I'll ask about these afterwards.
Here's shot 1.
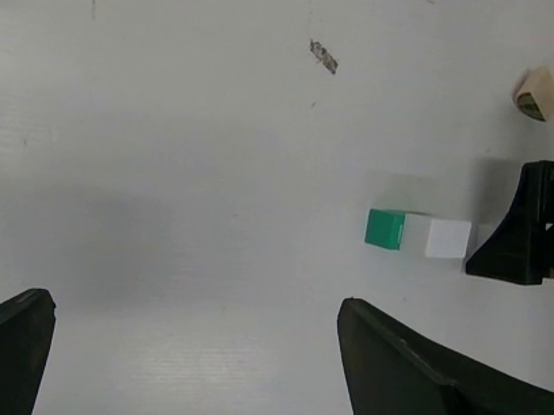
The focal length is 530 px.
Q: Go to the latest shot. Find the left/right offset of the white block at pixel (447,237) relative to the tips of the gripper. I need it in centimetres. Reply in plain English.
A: Probably 18.6 cm right.
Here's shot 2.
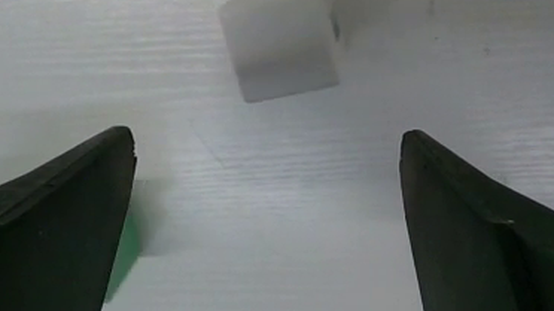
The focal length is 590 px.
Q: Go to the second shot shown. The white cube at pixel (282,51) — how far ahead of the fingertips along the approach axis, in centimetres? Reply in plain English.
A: 4.9 cm ahead.
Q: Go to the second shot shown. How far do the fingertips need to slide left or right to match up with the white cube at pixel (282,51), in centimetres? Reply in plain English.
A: Best guess: 0.4 cm right.
